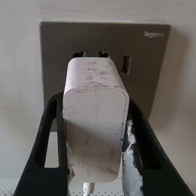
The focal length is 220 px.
Query: Which object, the white adapter at pixel (96,121) or the dark grey wall socket at pixel (147,70), has more distance to the camera?
Result: The dark grey wall socket.
Query: What's the as-the-crow-flies distance from the dark grey wall socket at pixel (147,70) to the white adapter at pixel (96,121)?
Result: 3.2in.
Query: So which is further, the surface at (160,36) or the surface at (2,120)?
Result: The surface at (2,120).
Query: What's the range from the camera to the surface at (150,97)?
Result: 7.0in.
Query: Camera-wise, the surface at (108,163) or the surface at (168,42), which is closer?
Result: The surface at (108,163).
